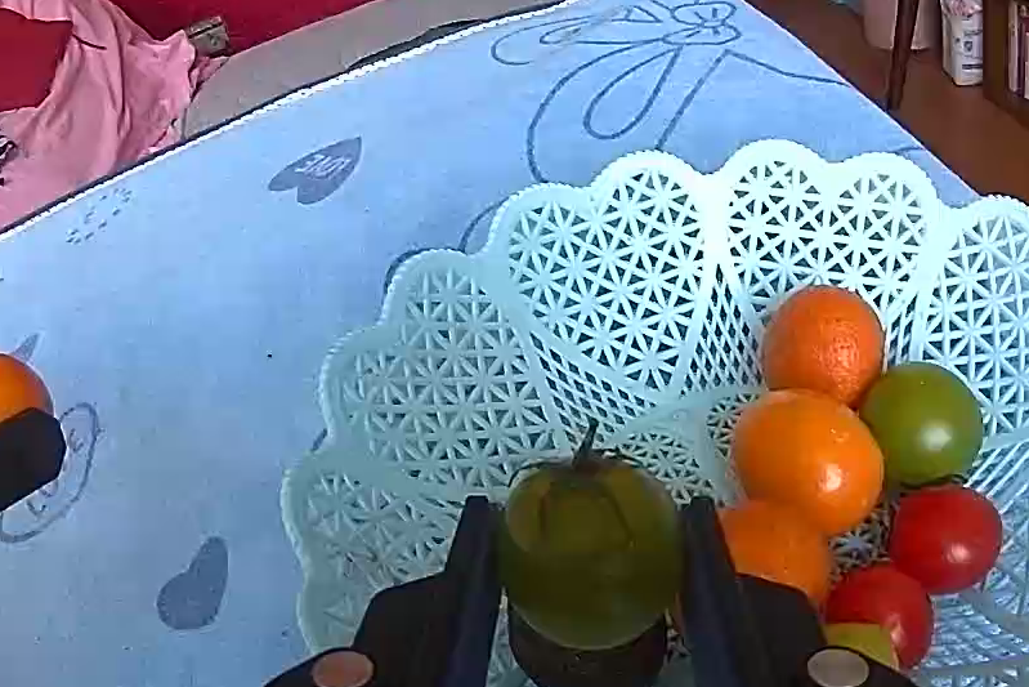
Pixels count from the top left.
Question: What does the green fruit at (587, 547) measure across?
Answer: Approximately 2.9 centimetres.

Question: What depth would a depth sensor at the camera report for the lattice basket?
Answer: Approximately 25.8 centimetres.

